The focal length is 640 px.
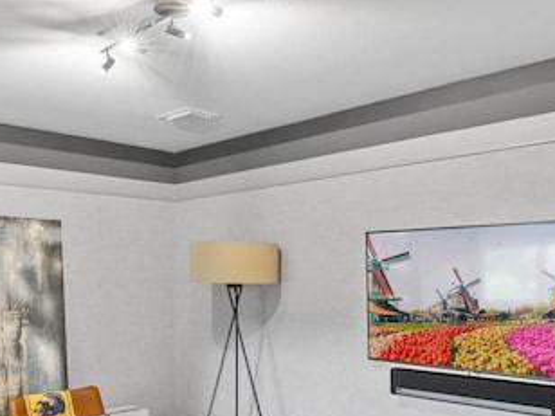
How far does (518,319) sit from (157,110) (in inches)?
93.5

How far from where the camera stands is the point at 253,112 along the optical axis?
13.2 ft

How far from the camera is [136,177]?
492 centimetres

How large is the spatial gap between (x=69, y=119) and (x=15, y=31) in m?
1.45

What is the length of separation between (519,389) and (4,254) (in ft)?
10.4

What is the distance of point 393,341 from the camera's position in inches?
138

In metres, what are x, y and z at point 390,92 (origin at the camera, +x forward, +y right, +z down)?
(3.60, 0.62, -0.62)

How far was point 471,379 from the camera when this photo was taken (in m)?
3.15

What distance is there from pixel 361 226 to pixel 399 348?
76cm

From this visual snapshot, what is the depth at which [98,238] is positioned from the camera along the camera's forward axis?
464cm

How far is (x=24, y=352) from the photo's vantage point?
412 centimetres

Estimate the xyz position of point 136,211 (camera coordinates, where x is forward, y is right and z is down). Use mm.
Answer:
(4889, -1066, 40)

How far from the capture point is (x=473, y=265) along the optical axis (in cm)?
321

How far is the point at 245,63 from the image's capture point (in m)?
3.13

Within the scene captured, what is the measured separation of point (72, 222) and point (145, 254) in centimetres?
63

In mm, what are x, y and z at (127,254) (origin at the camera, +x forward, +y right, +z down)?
(4796, -1122, 360)

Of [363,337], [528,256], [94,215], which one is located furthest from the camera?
[94,215]

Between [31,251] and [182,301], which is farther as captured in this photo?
[182,301]

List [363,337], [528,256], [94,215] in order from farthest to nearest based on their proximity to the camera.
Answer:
[94,215] → [363,337] → [528,256]

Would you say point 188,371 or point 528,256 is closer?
point 528,256

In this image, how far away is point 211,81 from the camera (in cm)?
341

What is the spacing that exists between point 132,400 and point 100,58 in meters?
2.67
